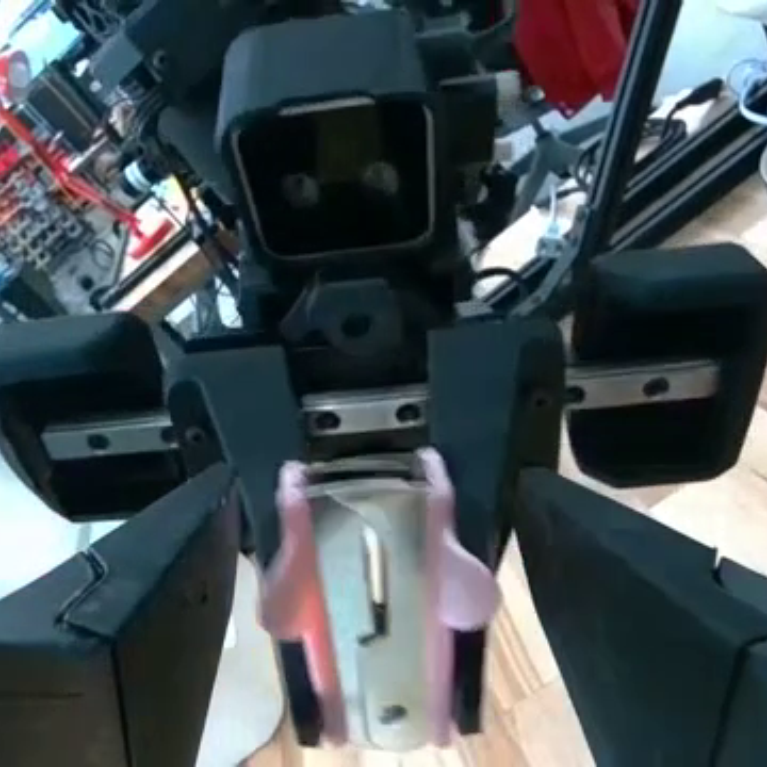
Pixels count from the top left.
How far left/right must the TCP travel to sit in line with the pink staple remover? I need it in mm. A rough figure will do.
3 mm left, approximately.

